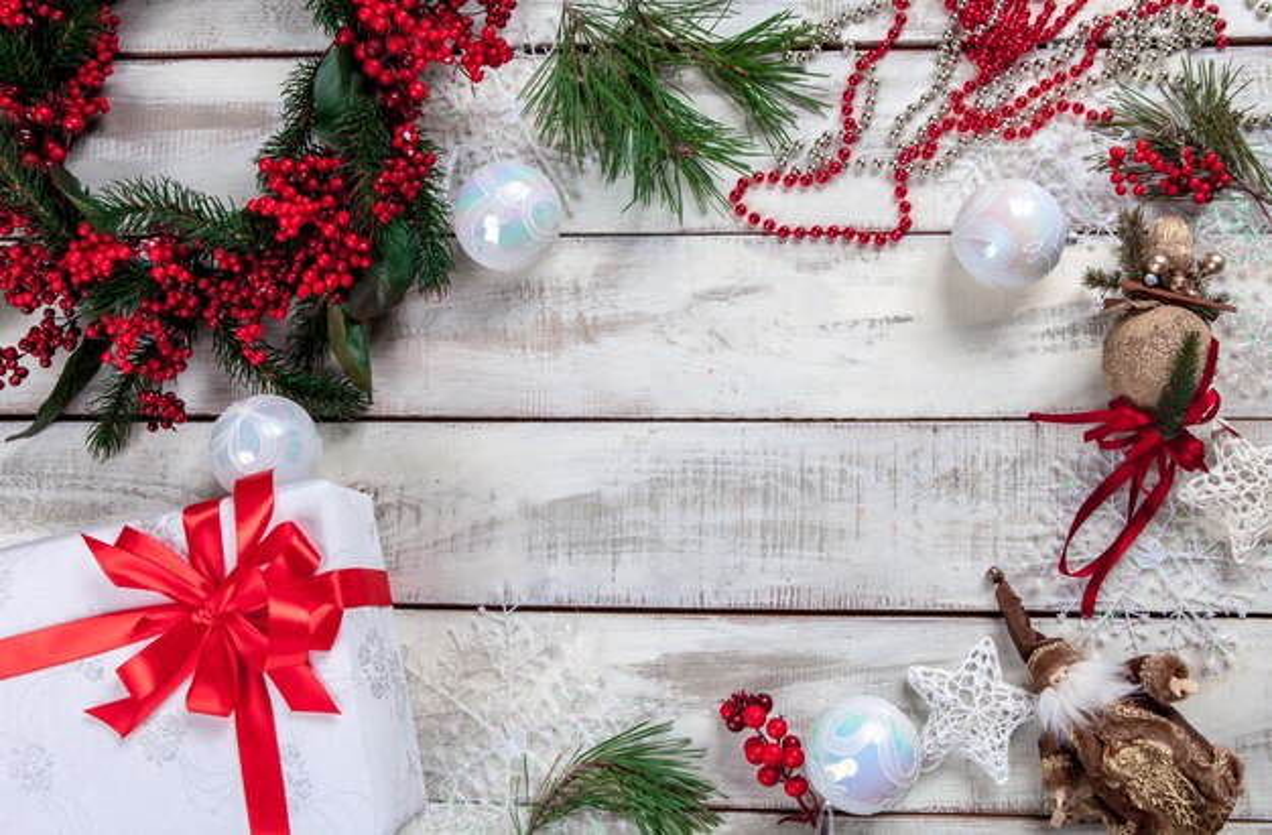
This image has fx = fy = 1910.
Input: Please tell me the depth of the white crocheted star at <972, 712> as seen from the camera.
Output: around 1.26 m
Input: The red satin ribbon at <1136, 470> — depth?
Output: around 1.26 m
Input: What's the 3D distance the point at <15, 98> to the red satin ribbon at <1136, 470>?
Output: around 0.79 m
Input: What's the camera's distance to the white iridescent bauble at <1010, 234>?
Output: around 1.23 m
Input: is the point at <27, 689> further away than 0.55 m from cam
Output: yes
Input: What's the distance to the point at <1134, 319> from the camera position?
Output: around 1.23 m
